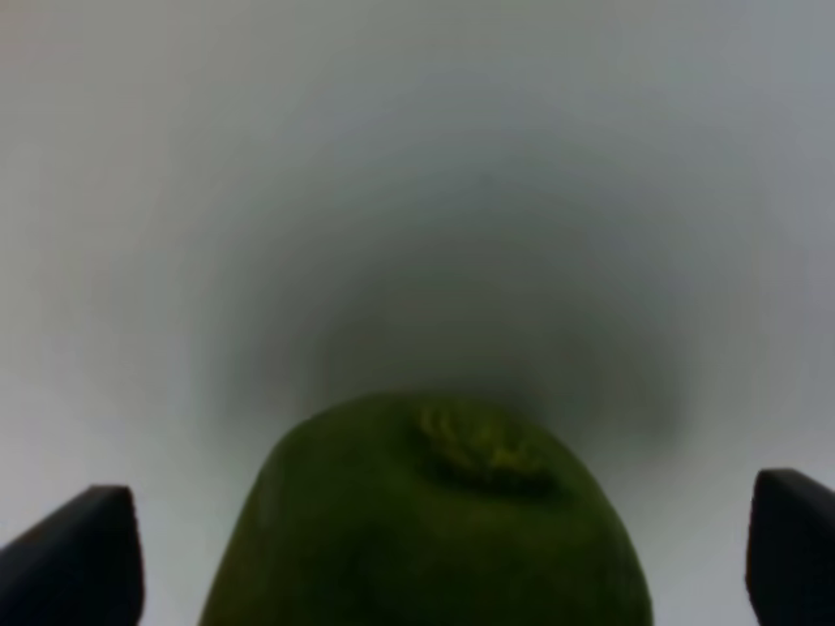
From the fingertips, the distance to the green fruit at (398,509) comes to 0.7 in.
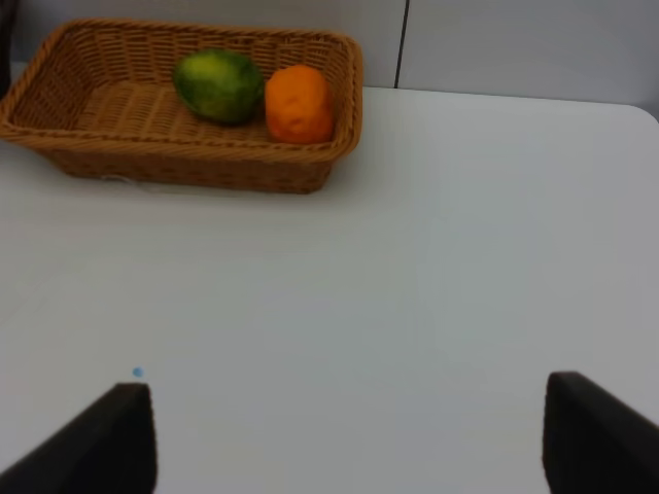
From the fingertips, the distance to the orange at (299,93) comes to 17.1 in.
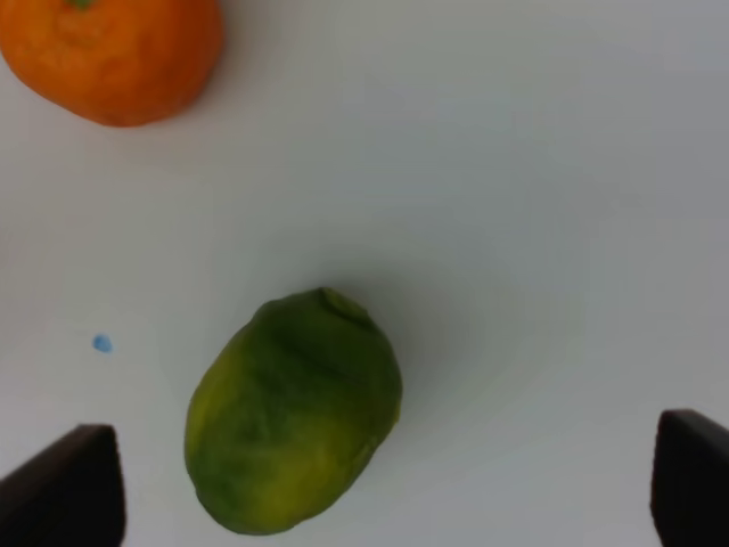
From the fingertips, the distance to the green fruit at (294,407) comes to 3.8 in.
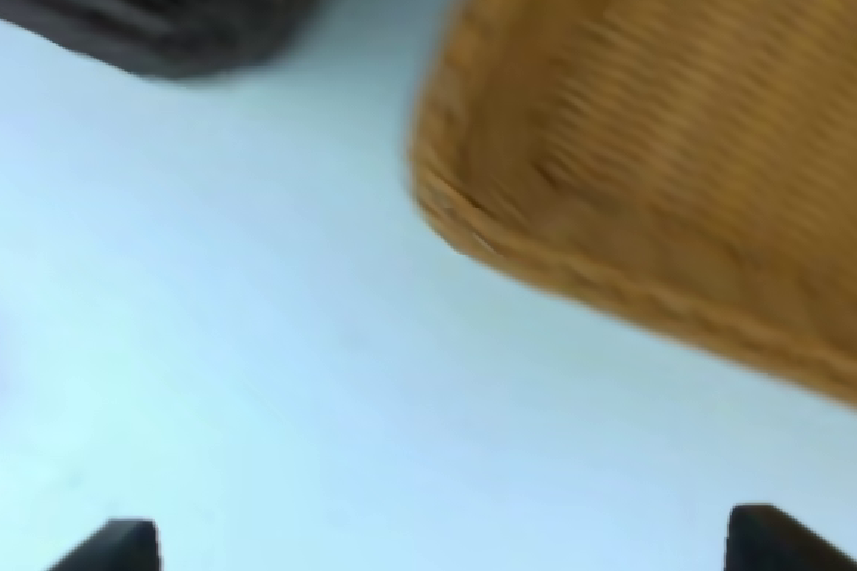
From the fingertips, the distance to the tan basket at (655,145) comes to 8.7 in.
